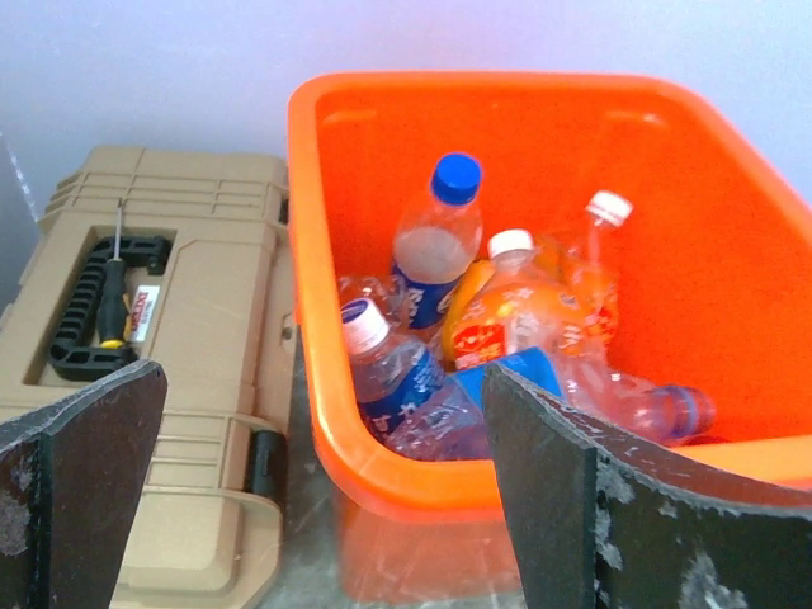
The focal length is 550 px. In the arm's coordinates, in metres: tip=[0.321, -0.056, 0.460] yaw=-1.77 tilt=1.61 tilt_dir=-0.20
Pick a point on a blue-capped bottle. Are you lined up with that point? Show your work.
Blue-capped bottle: at (440, 227)
Going straight down, the gripper lands at: (298, 594)
Offset right in the image ~ 0.081 m
Offset up in the image ~ 0.202 m
Image right, in the arm's axes = (cos(yaw), sin(yaw)) = (cos(-1.77), sin(-1.77)) = (-0.198, -0.980)
Image up, in the arm's axes = (-sin(yaw), cos(yaw)) = (0.980, -0.198)
Move = offset right * image right + offset up * image up = 0.081 * (-0.198, -0.980) + 0.202 * (0.980, -0.198) = (0.182, -0.119) m
New position = tip + move = (0.321, -0.056) + (0.182, -0.119) = (0.503, -0.175) m
Distance to move = sqrt(0.182**2 + (-0.119)**2) = 0.217 m
Lined up (within 0.02 m)? 0.217 >= 0.02, so no
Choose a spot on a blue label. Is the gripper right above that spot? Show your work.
Blue label: at (383, 412)
Going straight down, the gripper lands at: (298, 594)
Offset right in the image ~ 0.044 m
Offset up in the image ~ 0.085 m
Image right, in the arm's axes = (cos(yaw), sin(yaw)) = (cos(-1.77), sin(-1.77)) = (-0.198, -0.980)
Image up, in the arm's axes = (-sin(yaw), cos(yaw)) = (0.980, -0.198)
Move = offset right * image right + offset up * image up = 0.044 * (-0.198, -0.980) + 0.085 * (0.980, -0.198) = (0.075, -0.060) m
New position = tip + move = (0.321, -0.056) + (0.075, -0.060) = (0.396, -0.116) m
Distance to move = sqrt(0.075**2 + (-0.060)**2) = 0.096 m
Lined up (within 0.02 m)? 0.096 >= 0.02, so no
